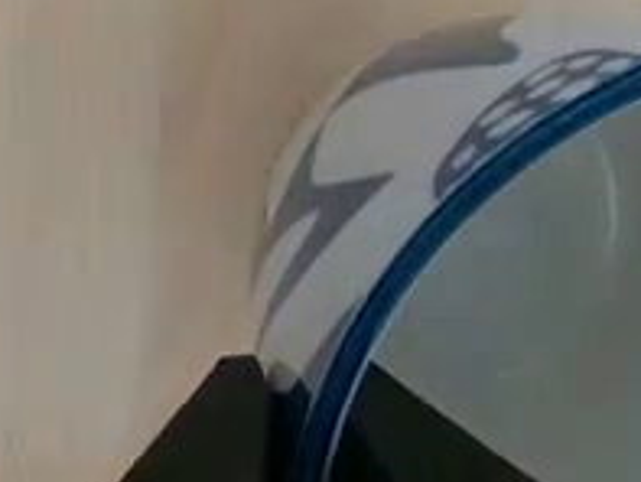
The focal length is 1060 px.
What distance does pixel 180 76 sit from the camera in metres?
0.178

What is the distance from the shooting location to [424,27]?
7.30 inches

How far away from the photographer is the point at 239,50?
0.588 feet

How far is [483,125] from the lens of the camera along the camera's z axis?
0.332ft

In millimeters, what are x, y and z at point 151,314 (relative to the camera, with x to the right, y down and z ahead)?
(-31, 13, 191)

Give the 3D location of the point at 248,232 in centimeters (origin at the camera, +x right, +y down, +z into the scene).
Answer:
(-1.3, -0.2, 18.9)

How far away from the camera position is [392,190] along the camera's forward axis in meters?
0.107

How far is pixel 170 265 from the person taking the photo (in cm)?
18.9

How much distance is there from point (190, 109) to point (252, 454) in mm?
107

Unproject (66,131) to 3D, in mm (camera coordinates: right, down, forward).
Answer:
(-44, -19, 177)

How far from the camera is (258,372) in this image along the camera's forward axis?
10.1cm

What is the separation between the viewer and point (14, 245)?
0.181m

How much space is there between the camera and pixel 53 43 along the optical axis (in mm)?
172

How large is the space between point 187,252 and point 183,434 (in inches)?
4.14
